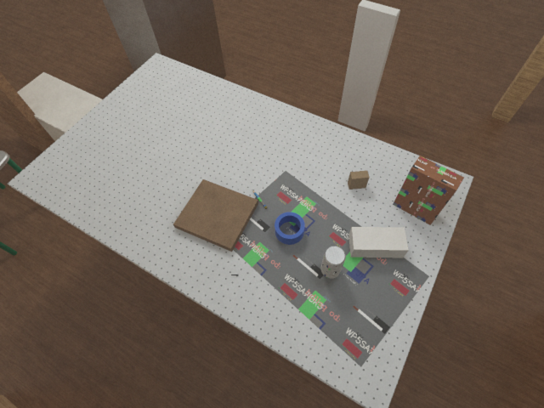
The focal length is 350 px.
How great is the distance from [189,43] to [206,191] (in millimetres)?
1430

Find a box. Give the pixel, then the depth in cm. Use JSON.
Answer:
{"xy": [377, 242], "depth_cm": 115.7}

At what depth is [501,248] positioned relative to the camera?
2017 millimetres

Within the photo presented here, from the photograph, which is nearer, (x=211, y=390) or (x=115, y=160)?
(x=115, y=160)

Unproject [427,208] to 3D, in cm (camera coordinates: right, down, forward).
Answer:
(52.5, 1.6, 120.1)

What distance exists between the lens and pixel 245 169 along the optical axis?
55.45 inches

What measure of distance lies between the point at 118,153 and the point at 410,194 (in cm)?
115.1

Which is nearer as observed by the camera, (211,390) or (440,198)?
(440,198)

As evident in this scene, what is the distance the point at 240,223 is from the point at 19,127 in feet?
6.310

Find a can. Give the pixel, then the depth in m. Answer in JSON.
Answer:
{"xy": [332, 262], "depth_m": 1.068}

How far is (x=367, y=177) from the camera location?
1.283 m

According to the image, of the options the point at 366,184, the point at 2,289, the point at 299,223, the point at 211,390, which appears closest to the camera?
the point at 299,223

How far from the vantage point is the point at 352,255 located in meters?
1.191

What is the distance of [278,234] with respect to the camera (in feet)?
3.954

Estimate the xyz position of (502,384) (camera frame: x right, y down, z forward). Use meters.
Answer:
(1.086, 0.850, 1.670)

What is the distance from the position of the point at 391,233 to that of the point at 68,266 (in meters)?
1.819

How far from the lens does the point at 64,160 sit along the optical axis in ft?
4.804

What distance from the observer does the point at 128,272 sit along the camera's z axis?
2020 mm

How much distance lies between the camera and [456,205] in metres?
1.294
